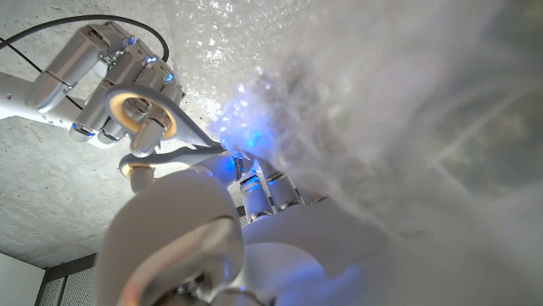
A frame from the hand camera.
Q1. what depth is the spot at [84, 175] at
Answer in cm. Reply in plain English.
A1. Relative to the camera, the spot at [84, 175] sits at a depth of 82.2cm.

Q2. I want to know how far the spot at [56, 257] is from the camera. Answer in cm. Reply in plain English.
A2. In this image, the depth of the spot at [56, 257] is roughly 108.5cm.

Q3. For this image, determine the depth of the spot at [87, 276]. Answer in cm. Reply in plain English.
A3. The spot at [87, 276] has a depth from the camera of 109.6cm.

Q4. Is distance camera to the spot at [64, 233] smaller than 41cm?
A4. No

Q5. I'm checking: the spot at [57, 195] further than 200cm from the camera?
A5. No

